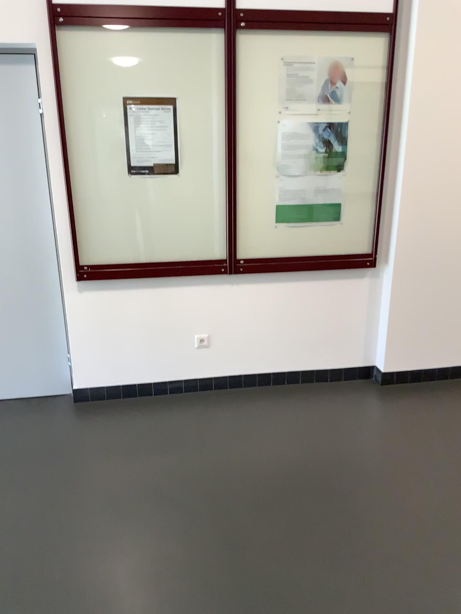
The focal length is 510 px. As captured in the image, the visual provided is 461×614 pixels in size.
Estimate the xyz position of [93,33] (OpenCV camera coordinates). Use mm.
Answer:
(-694, -1363, 2600)

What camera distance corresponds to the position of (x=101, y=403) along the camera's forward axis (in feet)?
10.4

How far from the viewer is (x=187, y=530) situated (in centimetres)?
213

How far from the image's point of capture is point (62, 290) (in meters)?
2.95

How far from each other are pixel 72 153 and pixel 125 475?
5.62ft

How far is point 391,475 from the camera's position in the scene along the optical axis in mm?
2477

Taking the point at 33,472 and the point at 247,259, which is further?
the point at 247,259

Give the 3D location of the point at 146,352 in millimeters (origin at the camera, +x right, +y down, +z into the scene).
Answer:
(-519, 328, 3186)

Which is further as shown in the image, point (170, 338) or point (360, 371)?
point (360, 371)

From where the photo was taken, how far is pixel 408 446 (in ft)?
8.89

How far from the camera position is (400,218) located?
3082mm

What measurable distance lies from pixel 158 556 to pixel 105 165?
1.97 m

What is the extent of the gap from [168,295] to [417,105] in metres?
1.81

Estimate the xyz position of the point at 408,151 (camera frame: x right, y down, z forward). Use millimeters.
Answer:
(1042, -871, 2971)

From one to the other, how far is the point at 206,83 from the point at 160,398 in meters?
1.89

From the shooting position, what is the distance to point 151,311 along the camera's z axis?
312 centimetres

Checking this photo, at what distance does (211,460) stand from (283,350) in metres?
0.99

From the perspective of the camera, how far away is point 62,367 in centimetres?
325

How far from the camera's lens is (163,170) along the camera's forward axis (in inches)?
112

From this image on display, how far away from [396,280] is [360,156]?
796 mm

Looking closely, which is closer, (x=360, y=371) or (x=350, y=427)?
(x=350, y=427)

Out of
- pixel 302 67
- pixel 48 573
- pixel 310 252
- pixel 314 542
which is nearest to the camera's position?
pixel 48 573

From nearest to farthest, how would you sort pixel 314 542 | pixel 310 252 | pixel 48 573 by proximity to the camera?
pixel 48 573
pixel 314 542
pixel 310 252
